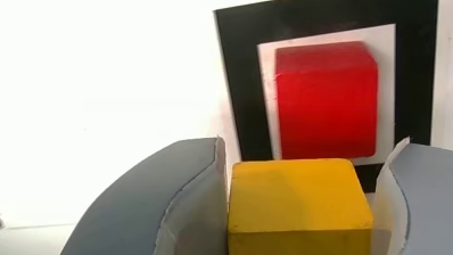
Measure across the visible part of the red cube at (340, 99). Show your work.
Physical size ≈ 3.9 cm
Edges: (277, 101), (377, 99)
Size in the image = √((377 − 277)² + (101 − 99)²) = 100 px
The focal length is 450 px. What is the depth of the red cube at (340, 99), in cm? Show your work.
Depth = focal length × physical size ÷ size in the image = 450 × 3.9 ÷ 100 = 17.6 cm
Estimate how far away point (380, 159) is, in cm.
23.0
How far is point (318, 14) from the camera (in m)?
0.198
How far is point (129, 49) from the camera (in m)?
0.216
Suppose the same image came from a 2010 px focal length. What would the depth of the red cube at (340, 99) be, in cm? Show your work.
Depth = focal length × physical size ÷ size in the image = 2010 × 3.9 ÷ 100 = 78.4 cm
